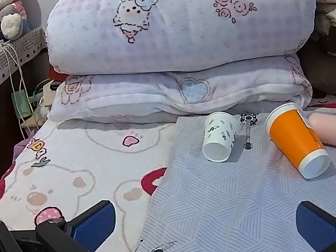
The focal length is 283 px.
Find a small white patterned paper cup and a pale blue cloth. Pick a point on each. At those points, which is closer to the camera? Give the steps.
Small white patterned paper cup: at (220, 136), depth ≈ 51.7 cm
Pale blue cloth: at (237, 207), depth ≈ 44.1 cm
Comparison: 44.1 < 51.7
Closer: pale blue cloth
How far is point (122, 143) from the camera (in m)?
0.63
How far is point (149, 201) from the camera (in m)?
0.48
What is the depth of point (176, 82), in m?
0.64
